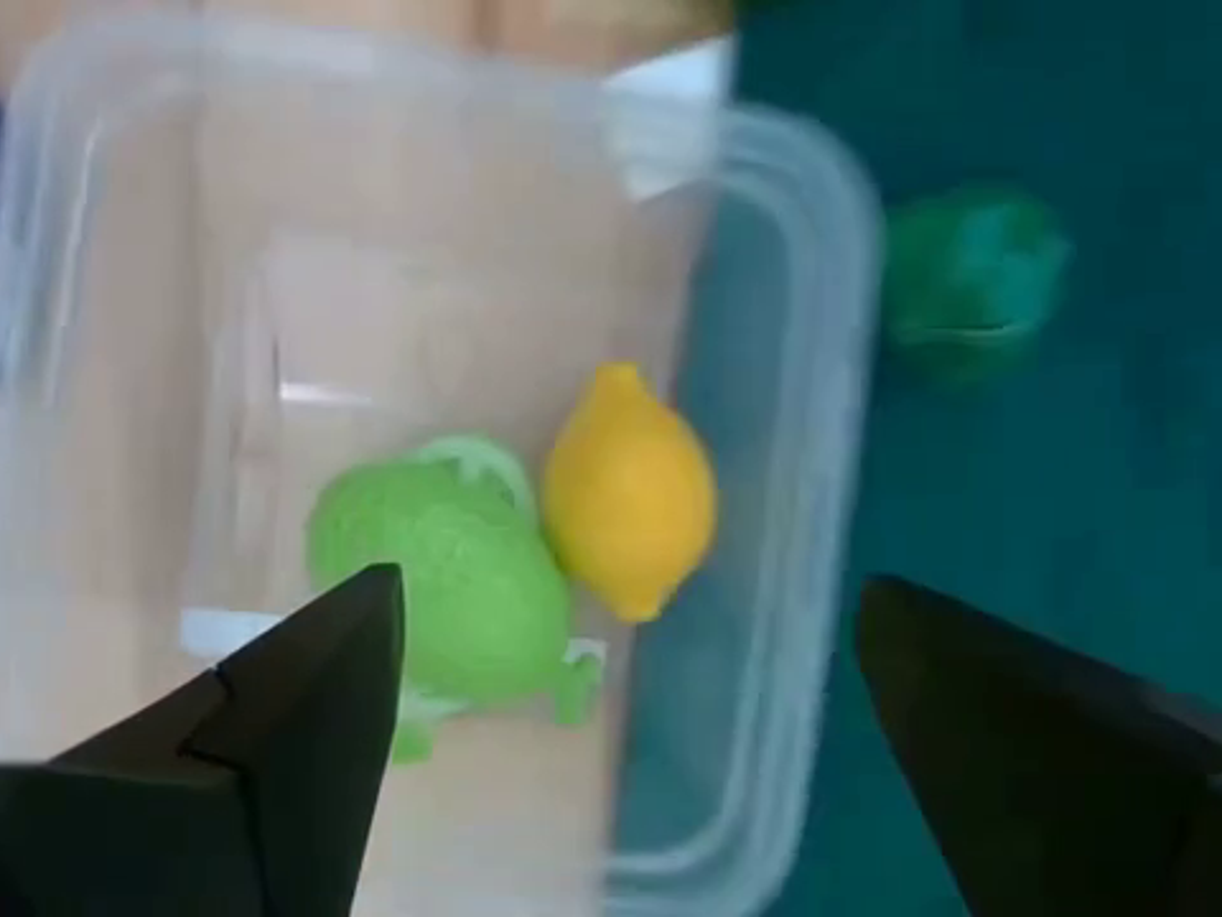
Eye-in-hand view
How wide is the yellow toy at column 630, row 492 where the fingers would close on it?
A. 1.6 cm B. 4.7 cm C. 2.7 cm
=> B
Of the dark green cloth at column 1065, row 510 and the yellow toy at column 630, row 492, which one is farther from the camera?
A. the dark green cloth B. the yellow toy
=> A
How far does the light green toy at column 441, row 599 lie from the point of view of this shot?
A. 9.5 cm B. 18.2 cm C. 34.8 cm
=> B
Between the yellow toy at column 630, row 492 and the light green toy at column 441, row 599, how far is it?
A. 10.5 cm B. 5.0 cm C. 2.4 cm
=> B
